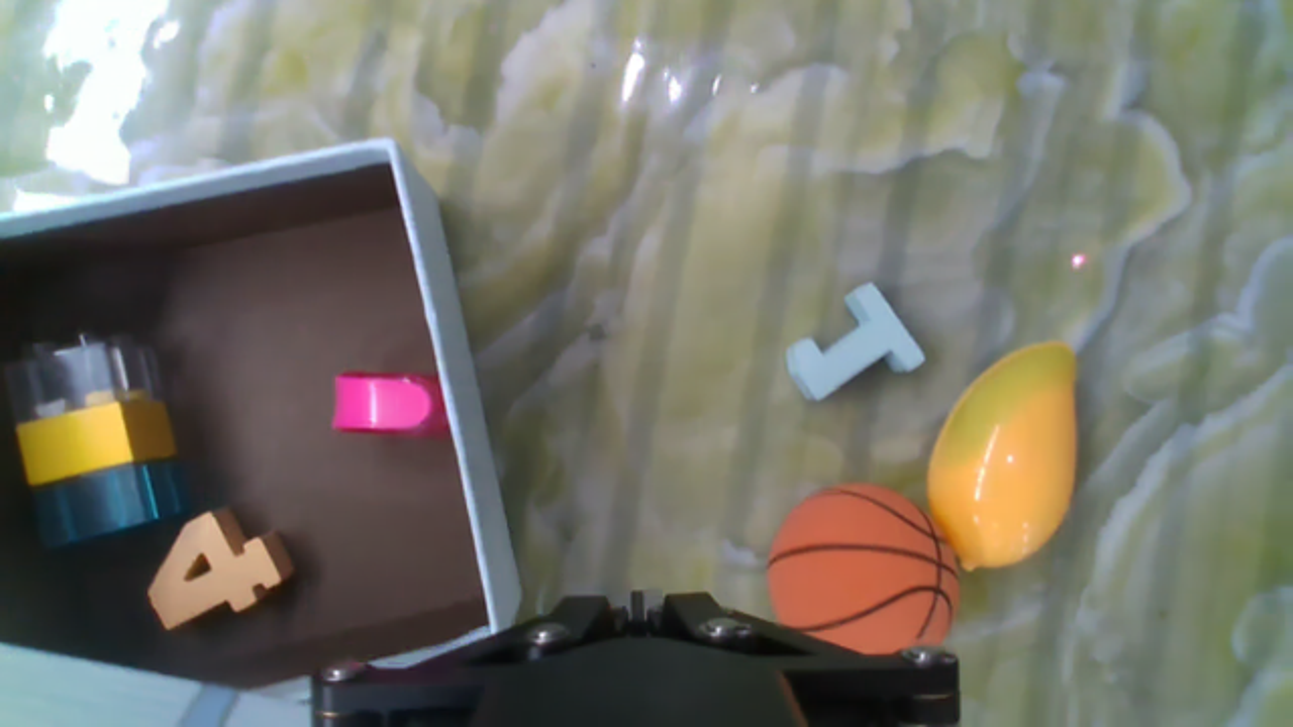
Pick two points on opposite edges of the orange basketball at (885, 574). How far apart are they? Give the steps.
Actual span ≈ 5.7 cm
Opposite edges: (777, 538), (959, 599)
Span in the image = sqrt((959 - 777)^2 + (599 - 538)^2) = 192 px
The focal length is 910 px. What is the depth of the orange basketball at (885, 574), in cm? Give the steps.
Depth = focal length * actual span / span in the image = 910 * 5.7 / 192 = 27.0 cm
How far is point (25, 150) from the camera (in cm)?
31.6
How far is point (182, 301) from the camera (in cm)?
31.6
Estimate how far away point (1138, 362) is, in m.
0.339
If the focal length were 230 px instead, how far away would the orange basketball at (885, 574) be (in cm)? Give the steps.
Depth = focal length * actual span / span in the image = 230 * 5.7 / 192 = 6.8 cm
